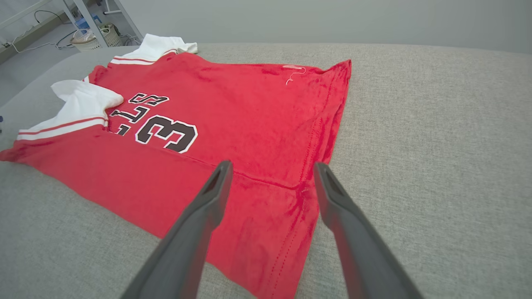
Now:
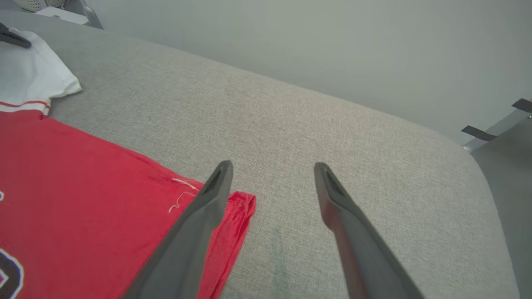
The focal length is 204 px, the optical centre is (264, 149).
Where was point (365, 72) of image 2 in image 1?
[421, 16]
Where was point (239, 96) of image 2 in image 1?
[297, 59]
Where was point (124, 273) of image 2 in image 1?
[232, 210]
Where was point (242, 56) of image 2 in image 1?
[284, 41]
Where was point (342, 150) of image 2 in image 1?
[422, 81]
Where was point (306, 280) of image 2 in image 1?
[421, 201]
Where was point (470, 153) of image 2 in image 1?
out of view
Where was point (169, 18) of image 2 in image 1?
[212, 26]
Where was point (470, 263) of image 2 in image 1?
out of view
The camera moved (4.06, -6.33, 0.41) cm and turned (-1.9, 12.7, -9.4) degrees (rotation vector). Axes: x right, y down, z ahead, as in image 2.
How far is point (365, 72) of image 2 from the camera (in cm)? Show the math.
Same point in image 1: (421, 16)
Lens distortion: too large to triangulate
Depth by eye ≈ 43.6 cm
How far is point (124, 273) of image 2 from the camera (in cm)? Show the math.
Same point in image 1: (232, 210)
Lens distortion: small
With the camera's turn undone = (232, 210) rotated by (1.9, -12.7, 9.4) degrees = (174, 196)
Disparity in y = 196 − 273 = -77 px
Pixels from centre = 196 − 149 = 47 px
Depth = (focal length × move down − pixels from centre × move ahead) / disparity = (204 × (-6.33) − 47 × 0.41) / (-77) = (-1291.32 − 19.27) / (-77) = -1310.59 / (-77) = 17.0 cm
